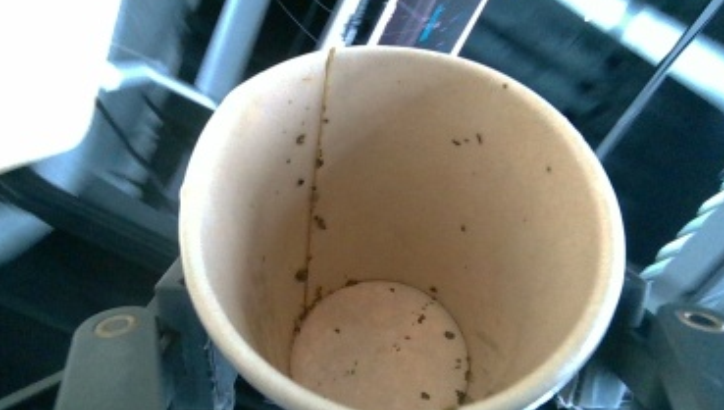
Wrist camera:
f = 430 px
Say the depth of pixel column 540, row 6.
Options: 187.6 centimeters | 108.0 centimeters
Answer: 187.6 centimeters
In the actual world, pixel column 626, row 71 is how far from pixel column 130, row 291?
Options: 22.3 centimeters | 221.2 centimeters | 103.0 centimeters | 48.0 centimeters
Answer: 221.2 centimeters
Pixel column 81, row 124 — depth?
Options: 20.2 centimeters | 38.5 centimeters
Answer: 38.5 centimeters
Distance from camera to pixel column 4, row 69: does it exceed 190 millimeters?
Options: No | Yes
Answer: Yes
